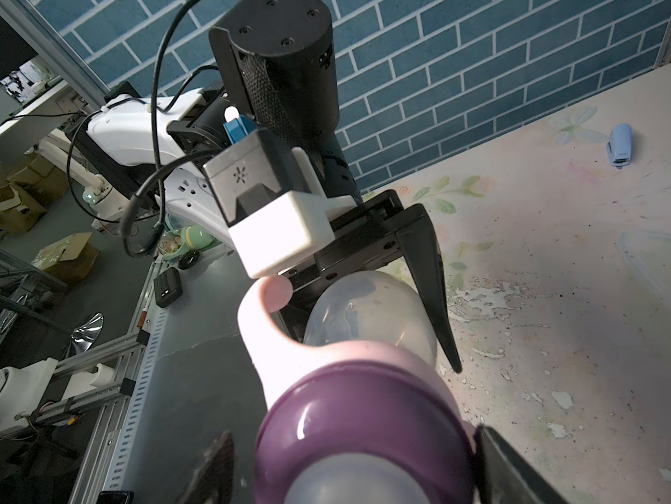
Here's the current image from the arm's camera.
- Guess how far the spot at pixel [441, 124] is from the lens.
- 67.3 cm.
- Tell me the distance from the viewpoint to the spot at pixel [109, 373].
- 70.5 cm.
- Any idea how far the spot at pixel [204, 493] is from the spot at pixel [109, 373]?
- 81.7 cm.
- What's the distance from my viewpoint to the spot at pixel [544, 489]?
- 6.1 cm.
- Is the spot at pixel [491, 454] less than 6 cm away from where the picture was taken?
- No.
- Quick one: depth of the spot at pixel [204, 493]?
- 7.4 cm.
